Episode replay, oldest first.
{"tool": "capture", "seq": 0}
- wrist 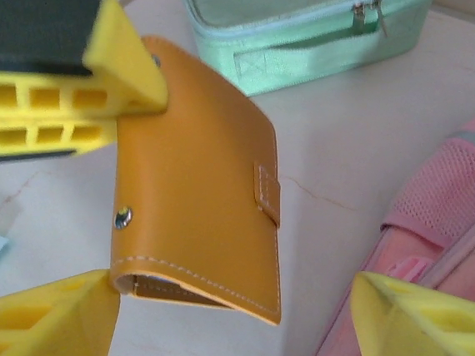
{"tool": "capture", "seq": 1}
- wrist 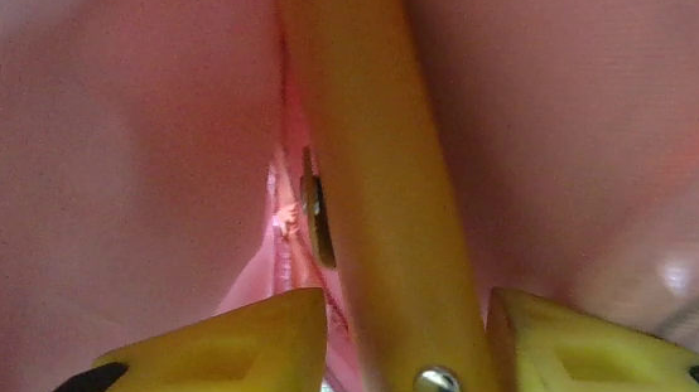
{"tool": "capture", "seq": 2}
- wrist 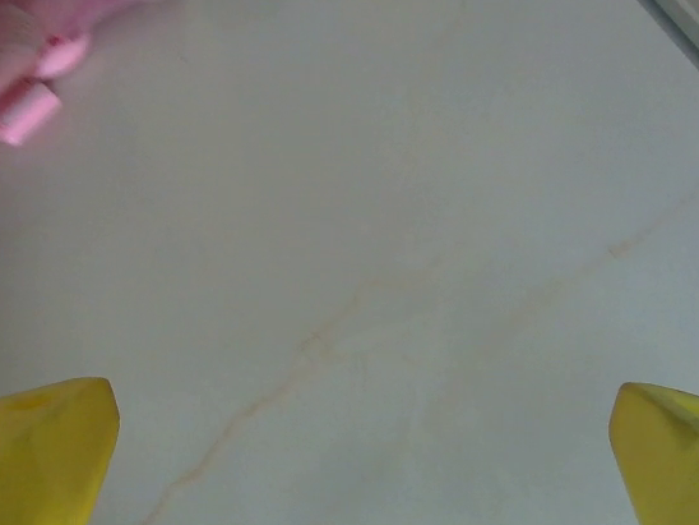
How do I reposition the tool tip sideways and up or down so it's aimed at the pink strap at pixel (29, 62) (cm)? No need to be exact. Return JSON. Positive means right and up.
{"right_cm": -13, "up_cm": 4}
